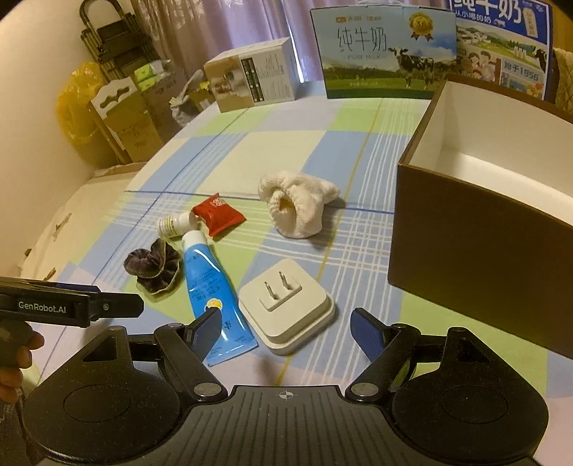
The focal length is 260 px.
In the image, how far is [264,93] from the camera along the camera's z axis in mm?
517

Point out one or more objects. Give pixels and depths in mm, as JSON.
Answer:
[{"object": "white plug adapter", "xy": [287, 305], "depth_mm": 194}, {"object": "brown box", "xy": [476, 229], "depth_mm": 123}]

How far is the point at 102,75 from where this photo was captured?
3.408ft

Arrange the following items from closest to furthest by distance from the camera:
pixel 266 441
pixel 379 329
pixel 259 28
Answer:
pixel 266 441 < pixel 379 329 < pixel 259 28

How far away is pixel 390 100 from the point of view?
0.446m

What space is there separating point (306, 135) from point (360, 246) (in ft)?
0.802

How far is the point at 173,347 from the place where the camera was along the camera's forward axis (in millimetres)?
76

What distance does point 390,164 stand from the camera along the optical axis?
1.048 ft

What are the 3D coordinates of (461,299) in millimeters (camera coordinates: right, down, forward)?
(134, 40, 169)

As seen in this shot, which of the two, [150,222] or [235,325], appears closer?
[235,325]

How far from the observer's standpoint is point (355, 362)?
181 mm

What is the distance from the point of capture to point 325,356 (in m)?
0.190

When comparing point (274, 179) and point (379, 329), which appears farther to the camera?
point (274, 179)

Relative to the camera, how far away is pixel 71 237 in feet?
3.136

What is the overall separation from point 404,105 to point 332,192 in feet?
1.028

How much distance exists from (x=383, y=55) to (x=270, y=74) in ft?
0.773

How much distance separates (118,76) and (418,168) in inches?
74.39

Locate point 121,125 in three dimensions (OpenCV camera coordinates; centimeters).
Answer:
(-78.7, -58.3, 101.7)
